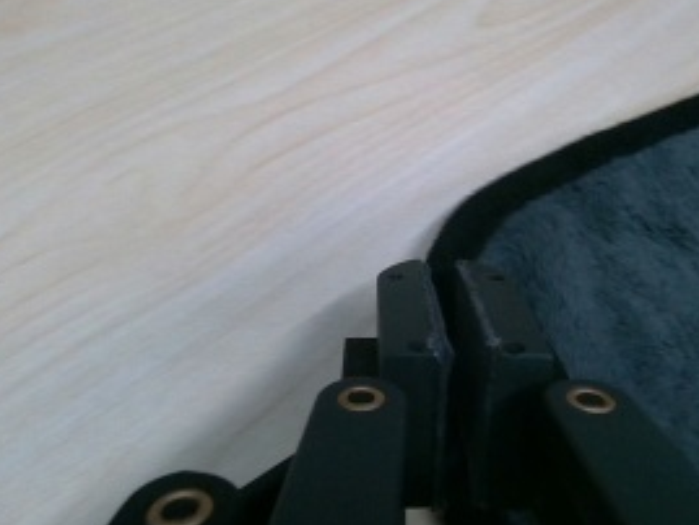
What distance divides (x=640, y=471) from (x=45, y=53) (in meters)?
0.161

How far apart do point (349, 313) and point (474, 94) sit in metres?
0.071

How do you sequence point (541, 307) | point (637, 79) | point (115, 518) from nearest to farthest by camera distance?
point (115, 518) < point (541, 307) < point (637, 79)

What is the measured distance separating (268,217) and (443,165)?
0.145ft

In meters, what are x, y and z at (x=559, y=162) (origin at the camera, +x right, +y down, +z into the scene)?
(0.050, -0.024, 0.129)

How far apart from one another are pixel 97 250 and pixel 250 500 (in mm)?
80

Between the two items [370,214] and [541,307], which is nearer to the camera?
[541,307]

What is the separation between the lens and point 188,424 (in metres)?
0.107

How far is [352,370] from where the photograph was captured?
0.270 ft

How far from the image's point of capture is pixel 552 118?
146 mm

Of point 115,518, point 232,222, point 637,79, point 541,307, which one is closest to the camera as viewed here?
point 115,518

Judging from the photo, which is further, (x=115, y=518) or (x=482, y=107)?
(x=482, y=107)

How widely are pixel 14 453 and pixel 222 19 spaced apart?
11.7cm

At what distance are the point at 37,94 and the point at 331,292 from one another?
0.089 metres

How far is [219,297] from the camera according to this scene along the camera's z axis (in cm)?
12.0

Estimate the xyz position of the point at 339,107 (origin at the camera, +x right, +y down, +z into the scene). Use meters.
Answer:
(-0.002, -0.039, 0.145)

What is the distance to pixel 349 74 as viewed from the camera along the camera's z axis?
151 mm

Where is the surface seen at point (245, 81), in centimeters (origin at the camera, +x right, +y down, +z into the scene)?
(-2.6, -4.6, 14.8)

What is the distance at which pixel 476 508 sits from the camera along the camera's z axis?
83 mm

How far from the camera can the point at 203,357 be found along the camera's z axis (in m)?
0.114

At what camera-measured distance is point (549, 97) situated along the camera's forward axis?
0.490 ft

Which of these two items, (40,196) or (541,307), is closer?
(541,307)

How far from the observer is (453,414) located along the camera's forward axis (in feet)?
0.287
